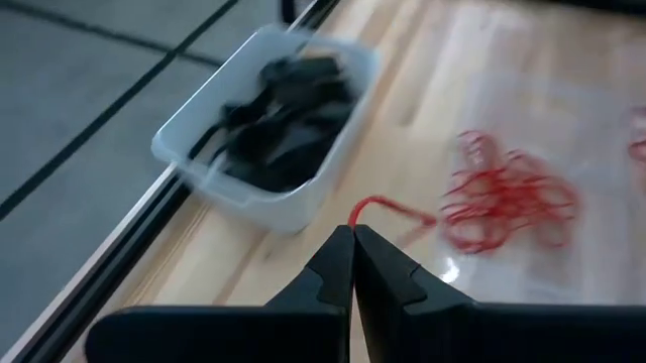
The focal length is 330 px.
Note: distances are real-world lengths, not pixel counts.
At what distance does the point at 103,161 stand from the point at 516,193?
169.8cm

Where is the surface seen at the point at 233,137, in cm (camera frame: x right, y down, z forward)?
(-8.1, -4.1, 28.9)

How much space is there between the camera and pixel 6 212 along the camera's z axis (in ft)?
4.494

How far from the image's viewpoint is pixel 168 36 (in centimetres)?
204.6

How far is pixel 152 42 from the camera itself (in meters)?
2.018

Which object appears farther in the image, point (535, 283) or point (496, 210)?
point (496, 210)

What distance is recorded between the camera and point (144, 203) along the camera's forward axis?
31.7cm

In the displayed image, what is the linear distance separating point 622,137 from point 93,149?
6.119 ft

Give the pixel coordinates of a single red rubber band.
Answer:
(377,200)

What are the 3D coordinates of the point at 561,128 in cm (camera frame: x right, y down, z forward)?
(26.4, -6.2, 36.2)

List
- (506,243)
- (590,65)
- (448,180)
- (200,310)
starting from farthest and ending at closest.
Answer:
(590,65) > (448,180) > (506,243) > (200,310)

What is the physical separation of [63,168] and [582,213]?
187.7 centimetres

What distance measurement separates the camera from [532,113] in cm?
37.6

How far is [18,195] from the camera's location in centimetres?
141.8

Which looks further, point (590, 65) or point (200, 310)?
point (590, 65)

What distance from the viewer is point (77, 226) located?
4.304ft

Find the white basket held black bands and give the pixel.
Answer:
(283,120)

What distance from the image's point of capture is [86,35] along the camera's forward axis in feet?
6.900

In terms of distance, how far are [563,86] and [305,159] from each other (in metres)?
0.344
